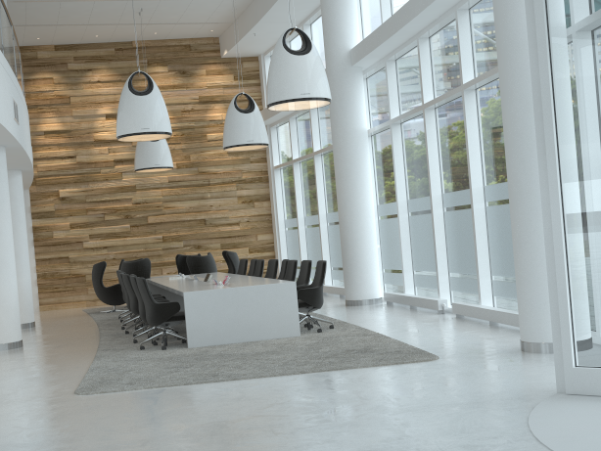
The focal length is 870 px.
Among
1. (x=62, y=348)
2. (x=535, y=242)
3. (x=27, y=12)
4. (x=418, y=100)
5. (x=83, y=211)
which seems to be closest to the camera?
(x=535, y=242)

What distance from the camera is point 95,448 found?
5.85 metres

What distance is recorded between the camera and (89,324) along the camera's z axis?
1634 centimetres

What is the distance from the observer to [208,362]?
962cm

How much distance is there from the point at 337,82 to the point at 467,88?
4222mm

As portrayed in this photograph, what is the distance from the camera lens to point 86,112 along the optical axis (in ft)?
71.9

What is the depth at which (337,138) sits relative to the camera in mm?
15753

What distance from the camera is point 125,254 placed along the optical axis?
22.0m

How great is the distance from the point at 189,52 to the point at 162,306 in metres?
12.7

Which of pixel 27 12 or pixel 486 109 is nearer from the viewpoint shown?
pixel 486 109

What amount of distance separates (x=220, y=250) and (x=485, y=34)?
40.4ft

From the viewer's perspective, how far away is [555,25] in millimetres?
6446

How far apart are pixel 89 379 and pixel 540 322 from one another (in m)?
4.64

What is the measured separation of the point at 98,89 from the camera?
72.2 feet

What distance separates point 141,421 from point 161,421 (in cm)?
17

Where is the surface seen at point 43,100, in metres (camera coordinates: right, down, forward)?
(-6.49, -3.16, 21.69)

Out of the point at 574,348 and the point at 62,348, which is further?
the point at 62,348

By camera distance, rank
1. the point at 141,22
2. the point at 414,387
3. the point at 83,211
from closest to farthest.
1. the point at 414,387
2. the point at 141,22
3. the point at 83,211

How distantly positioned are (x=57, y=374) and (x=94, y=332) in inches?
195

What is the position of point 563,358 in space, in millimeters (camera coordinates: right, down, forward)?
(1927, 980, 6468)

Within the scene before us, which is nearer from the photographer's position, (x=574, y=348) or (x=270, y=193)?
(x=574, y=348)

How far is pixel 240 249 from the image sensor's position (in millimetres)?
22655

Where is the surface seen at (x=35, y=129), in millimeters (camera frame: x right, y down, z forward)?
(-6676, -2419, 21630)
